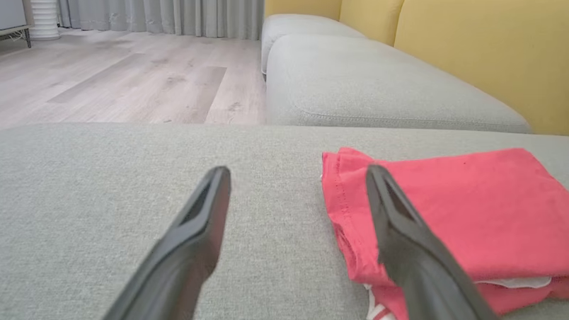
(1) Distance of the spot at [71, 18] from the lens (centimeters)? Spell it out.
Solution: three hundred forty-one centimetres
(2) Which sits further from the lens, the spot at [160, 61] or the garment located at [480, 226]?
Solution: the spot at [160, 61]
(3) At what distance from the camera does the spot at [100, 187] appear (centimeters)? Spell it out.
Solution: thirty-one centimetres
